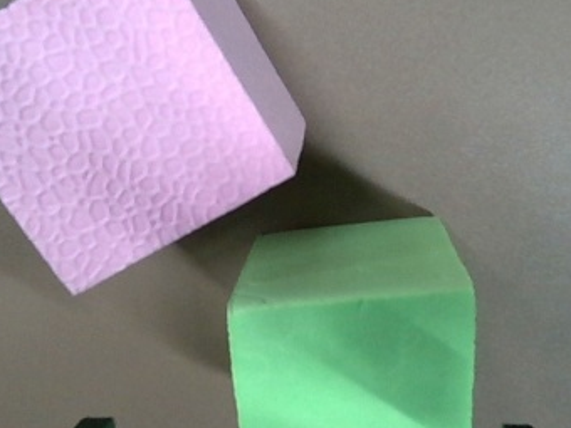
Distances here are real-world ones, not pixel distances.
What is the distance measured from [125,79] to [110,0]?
15mm

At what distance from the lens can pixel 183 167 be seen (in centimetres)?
14.0

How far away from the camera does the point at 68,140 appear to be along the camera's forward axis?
140 mm

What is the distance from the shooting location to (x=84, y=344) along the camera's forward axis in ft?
0.739

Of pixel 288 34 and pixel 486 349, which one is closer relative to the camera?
pixel 288 34

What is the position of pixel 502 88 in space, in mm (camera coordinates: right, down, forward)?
(66, -38, 191)

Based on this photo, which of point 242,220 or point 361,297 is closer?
point 361,297

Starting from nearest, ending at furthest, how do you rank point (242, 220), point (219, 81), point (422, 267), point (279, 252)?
point (219, 81) → point (422, 267) → point (279, 252) → point (242, 220)

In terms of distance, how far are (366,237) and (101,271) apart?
7.8 centimetres

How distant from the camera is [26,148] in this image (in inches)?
5.56

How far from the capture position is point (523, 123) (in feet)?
0.634

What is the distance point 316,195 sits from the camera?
20.4 centimetres

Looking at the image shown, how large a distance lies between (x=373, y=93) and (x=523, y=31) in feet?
0.156

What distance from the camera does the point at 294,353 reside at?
0.152 m

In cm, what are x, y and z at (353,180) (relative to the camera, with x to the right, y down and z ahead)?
(2.1, -1.0, 20.2)

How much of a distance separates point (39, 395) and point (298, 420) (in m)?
0.116

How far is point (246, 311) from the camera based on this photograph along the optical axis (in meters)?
0.151

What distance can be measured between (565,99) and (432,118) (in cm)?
4.1

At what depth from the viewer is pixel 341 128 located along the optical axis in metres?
0.198

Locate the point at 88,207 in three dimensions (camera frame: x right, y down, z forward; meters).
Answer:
(-0.042, -0.001, 0.144)

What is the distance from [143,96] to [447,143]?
0.099 m

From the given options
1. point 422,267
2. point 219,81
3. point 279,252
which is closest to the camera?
point 219,81

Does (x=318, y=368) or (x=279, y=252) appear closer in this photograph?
(x=318, y=368)
